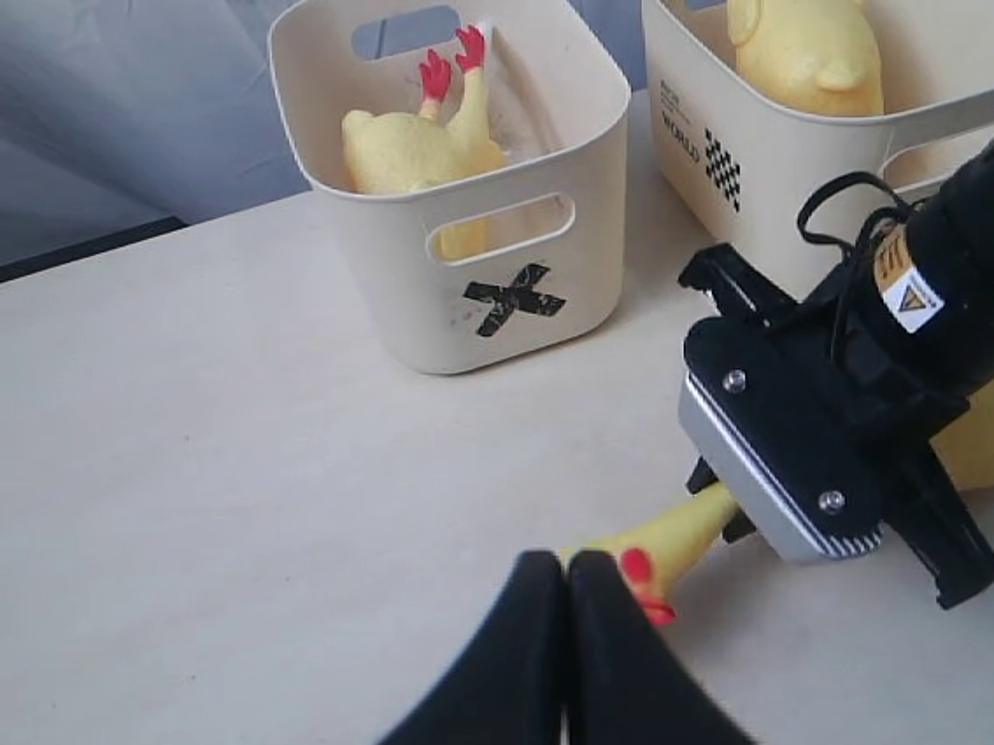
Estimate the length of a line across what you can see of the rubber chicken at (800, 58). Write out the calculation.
Real span ≈ 8.5 cm
Endpoints: (737, 58), (880, 58)
Apparent span = 880 − 737 = 143 px
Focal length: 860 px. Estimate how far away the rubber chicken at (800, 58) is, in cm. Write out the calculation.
Depth = focal length × real span ÷ apparent span = 860 × 8.5 ÷ 143 = 51.1 cm
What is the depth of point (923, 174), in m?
0.486
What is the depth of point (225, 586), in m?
0.444
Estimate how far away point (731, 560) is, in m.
0.426
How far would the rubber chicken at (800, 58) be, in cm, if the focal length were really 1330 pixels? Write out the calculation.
Depth = focal length × real span ÷ apparent span = 1330 × 8.5 ÷ 143 = 79.1 cm
